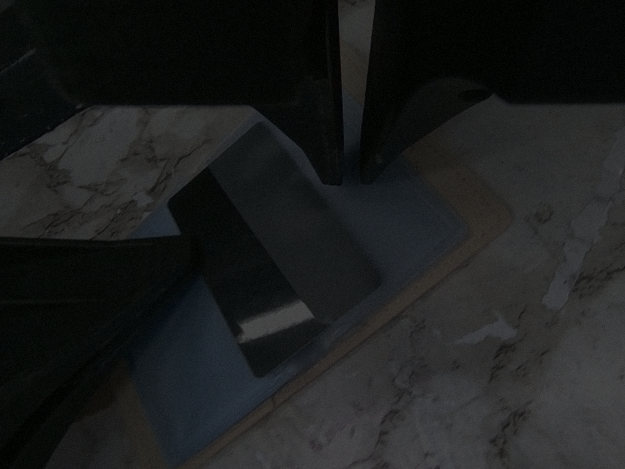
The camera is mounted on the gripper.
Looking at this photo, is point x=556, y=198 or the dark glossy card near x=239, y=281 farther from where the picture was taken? the dark glossy card near x=239, y=281
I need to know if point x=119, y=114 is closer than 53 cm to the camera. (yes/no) yes
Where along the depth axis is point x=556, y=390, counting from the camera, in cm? 11.6 cm
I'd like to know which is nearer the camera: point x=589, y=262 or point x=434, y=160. point x=589, y=262
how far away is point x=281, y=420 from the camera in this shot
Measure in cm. 14.8 cm
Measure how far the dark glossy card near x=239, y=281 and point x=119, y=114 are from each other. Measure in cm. 13.1 cm
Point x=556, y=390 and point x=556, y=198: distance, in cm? 5.7 cm
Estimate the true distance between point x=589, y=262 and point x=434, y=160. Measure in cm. 5.8 cm
